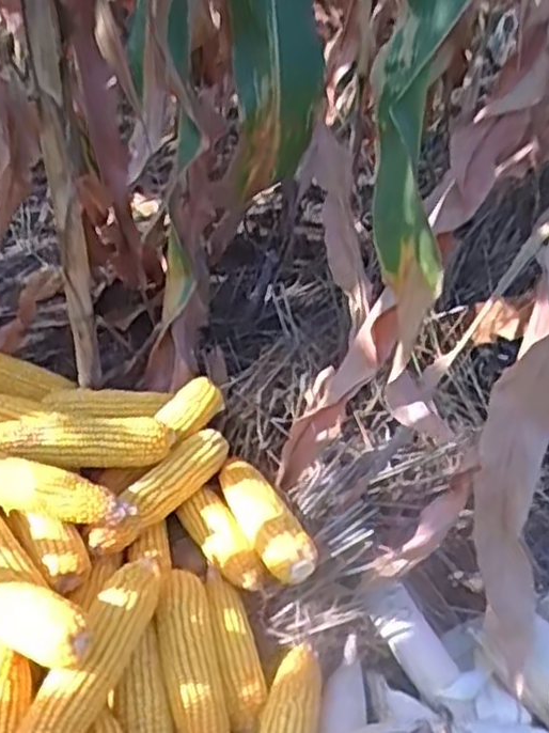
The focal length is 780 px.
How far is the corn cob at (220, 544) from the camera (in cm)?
92.8
